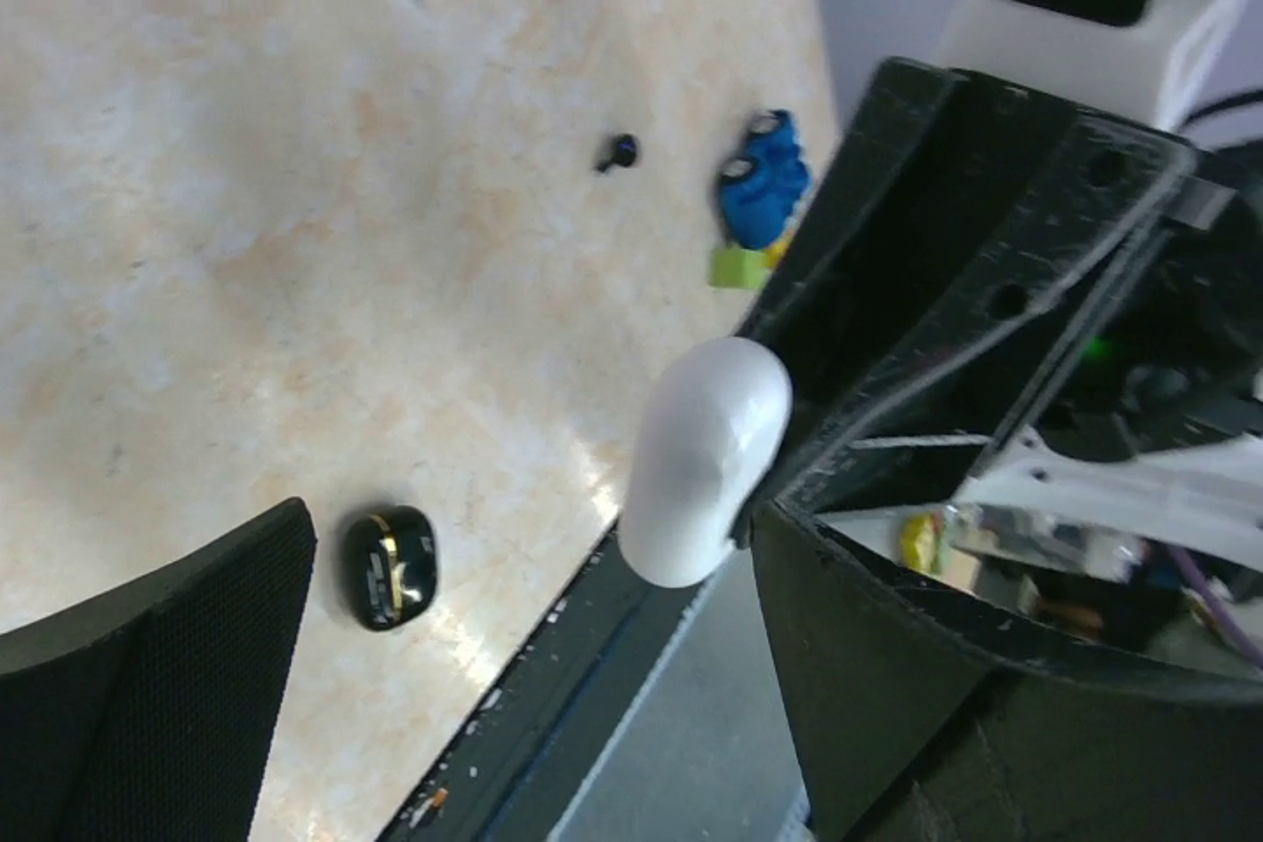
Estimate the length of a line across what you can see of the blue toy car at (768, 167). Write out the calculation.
Actual size ~ 9.3 cm
Endpoints: (731, 239), (793, 121)
Size in the image = sqrt((793 - 731)**2 + (239 - 121)**2) = 133 px
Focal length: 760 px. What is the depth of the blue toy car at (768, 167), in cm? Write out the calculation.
Distance = focal length * actual size / size in the image = 760 * 9.3 / 133 = 53.1 cm
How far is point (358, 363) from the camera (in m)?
0.326
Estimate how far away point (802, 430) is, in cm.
17.7
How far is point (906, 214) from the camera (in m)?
0.201
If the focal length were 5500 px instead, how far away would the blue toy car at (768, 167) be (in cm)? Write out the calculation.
Distance = focal length * actual size / size in the image = 5500 * 9.3 / 133 = 384.6 cm
